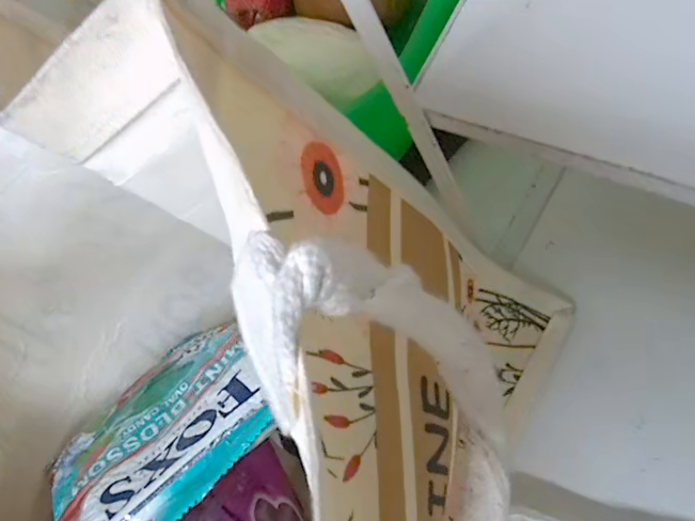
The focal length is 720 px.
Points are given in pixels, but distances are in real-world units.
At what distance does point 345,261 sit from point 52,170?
0.17 metres

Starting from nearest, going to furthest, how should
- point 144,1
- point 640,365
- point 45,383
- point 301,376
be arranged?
point 301,376 < point 144,1 < point 45,383 < point 640,365

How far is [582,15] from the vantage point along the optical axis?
11.29 inches

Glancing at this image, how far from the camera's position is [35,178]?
0.28 metres

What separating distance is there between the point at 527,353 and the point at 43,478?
26.8cm

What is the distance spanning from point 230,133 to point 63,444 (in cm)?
24.2

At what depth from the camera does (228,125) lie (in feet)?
0.56

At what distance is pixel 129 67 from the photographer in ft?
0.70

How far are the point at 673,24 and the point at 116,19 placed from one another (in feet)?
0.61

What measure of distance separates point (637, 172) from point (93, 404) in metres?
0.27

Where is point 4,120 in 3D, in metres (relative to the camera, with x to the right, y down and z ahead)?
(-0.119, -0.045, 0.245)

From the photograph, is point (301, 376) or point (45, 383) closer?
point (301, 376)

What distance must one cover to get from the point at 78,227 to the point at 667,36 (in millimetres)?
235

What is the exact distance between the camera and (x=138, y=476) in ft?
0.89

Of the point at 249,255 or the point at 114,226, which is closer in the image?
the point at 249,255

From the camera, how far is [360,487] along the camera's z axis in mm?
152

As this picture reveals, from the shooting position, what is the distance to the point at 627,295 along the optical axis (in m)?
0.41

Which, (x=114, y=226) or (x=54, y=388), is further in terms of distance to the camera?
(x=54, y=388)

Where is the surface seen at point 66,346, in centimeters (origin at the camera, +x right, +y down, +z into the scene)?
(-14.0, 4.1, 34.2)

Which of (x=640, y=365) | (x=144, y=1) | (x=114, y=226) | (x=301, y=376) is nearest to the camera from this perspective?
(x=301, y=376)

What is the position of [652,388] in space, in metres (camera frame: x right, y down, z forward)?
(0.153, 0.064, 0.382)

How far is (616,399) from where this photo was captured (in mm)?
386

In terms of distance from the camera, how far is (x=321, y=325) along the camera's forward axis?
0.509 feet
